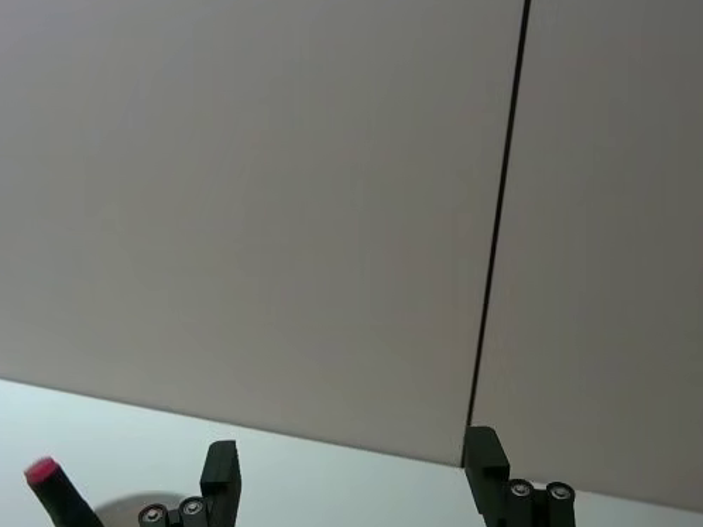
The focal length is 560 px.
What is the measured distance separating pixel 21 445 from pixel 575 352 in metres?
0.542

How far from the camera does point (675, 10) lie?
406mm

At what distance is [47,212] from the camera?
1.887ft

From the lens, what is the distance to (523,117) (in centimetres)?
45.1

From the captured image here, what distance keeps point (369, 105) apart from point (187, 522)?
1.309 feet

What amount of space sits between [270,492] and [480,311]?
0.262m

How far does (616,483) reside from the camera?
1.750 ft

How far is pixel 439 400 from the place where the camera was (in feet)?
1.799

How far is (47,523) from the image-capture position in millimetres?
460

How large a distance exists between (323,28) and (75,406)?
47.0cm

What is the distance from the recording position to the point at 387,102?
0.470m

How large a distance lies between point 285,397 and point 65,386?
0.911 feet

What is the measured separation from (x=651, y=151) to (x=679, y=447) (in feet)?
0.908

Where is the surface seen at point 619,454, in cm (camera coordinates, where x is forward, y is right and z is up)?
(52.4, 25.7, -18.3)

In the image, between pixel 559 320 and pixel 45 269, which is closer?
pixel 559 320

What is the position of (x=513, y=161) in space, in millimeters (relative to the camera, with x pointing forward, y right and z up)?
(463, 133, 84)

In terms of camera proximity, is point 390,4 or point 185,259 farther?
point 185,259

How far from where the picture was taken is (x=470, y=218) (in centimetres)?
48.5

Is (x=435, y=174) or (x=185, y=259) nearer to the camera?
(x=435, y=174)

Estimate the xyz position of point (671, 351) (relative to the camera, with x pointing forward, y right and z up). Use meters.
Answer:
(0.482, 0.280, -0.077)

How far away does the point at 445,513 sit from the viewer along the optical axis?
0.509 metres
